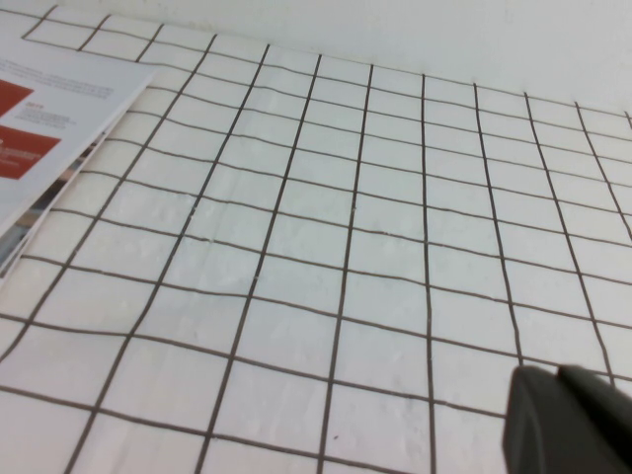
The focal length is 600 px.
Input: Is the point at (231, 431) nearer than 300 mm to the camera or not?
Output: Yes
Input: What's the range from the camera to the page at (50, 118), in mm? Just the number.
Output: 398
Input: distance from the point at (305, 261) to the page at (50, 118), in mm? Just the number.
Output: 199
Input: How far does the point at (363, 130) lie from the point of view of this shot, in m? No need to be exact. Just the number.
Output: 0.47
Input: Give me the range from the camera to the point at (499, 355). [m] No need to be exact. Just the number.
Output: 0.32
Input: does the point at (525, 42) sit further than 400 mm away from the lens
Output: Yes
